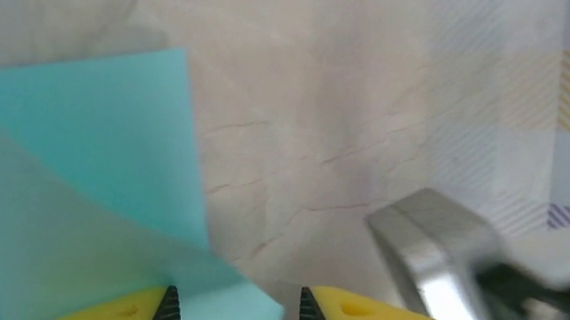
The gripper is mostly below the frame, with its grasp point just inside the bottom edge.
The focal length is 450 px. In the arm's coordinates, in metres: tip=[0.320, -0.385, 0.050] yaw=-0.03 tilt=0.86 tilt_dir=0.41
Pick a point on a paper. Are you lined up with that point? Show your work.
Paper: pixel (46, 252)
Going straight down, the gripper lands at: (188, 286)
Gap right in the image: about -0.032 m
Gap up in the image: about 0.017 m
Image right, in the arm's axes = (cos(yaw), sin(yaw)) = (cos(-0.03), sin(-0.03)) = (1.000, -0.030)
Image up, in the arm's axes = (-sin(yaw), cos(yaw)) = (0.030, 1.000)
Move = gap right * image right + gap up * image up = -0.032 * (1.000, -0.030) + 0.017 * (0.030, 1.000) = (-0.031, 0.018) m
New position = tip + move = (0.320, -0.385) + (-0.031, 0.018) = (0.289, -0.367) m
Length of the move = sqrt((-0.031)^2 + 0.018^2) = 0.036 m
Lined up (within 0.02 m)? 0.036 >= 0.02, so no
